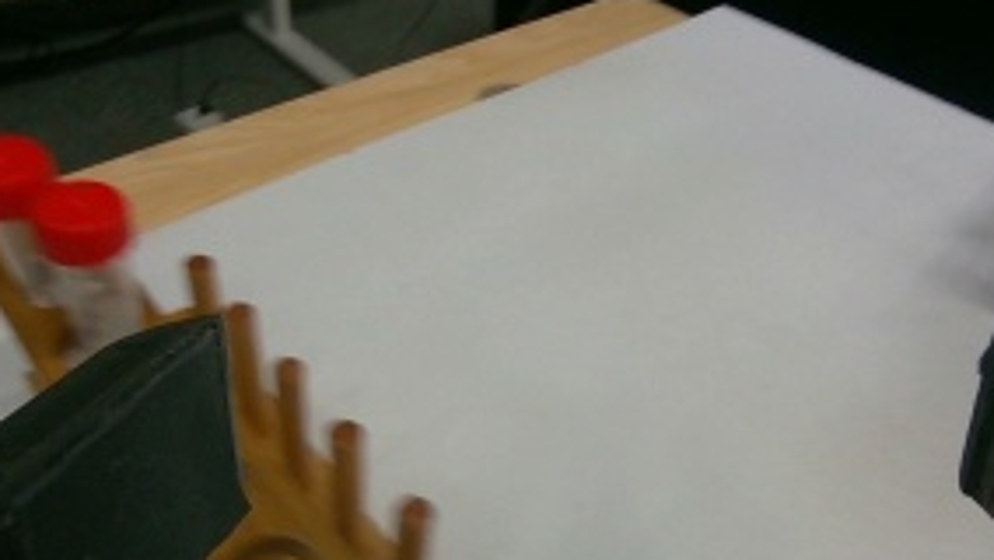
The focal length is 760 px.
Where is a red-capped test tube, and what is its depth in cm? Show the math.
Position in the image: (82, 218)
Opposite edges: (54, 275), (129, 254)
Size in pixels = sqrt((129 - 54)^2 + (275 - 254)^2) = 78 px
True size: about 1.7 cm
Distance from the camera = focal length * true size / size in pixels = 760 * 1.7 / 78 = 16.6 cm
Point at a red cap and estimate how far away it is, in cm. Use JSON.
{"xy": [5, 169], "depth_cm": 17.9}
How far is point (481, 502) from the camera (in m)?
0.282
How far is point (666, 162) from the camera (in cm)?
46.8
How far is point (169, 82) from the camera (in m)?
1.629
